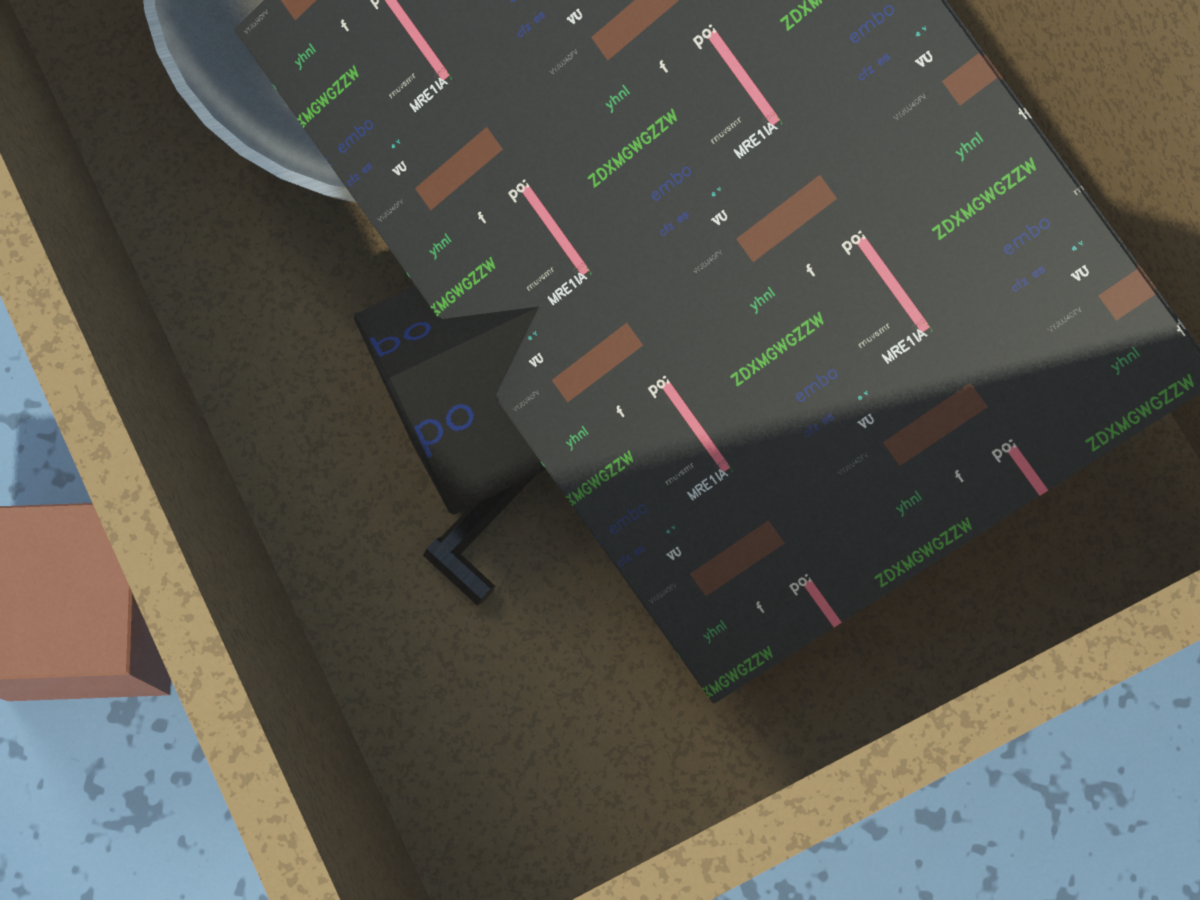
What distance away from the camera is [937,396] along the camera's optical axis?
39.4cm

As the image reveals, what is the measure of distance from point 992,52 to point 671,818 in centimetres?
22.7

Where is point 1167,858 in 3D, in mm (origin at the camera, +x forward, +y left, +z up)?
(447, -148, -107)

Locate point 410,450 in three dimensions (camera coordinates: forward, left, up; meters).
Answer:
(0.472, 0.052, 0.000)

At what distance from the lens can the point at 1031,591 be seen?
46.2 cm

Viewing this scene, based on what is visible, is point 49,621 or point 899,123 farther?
point 49,621

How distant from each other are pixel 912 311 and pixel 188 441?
0.17 meters

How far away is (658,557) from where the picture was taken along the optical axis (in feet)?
1.39

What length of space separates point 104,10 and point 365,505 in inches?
6.74

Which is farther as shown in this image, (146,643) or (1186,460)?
(1186,460)

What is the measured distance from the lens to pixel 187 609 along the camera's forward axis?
0.29m

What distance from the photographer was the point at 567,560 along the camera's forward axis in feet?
1.52

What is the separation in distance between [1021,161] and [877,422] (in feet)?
0.22

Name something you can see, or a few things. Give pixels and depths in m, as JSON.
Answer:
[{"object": "block", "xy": [69, 611], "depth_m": 0.419}]

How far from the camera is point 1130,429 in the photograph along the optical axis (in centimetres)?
38.1

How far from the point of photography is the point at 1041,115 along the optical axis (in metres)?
0.47

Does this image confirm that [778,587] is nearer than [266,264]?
Yes

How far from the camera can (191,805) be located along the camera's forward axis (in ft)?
1.47
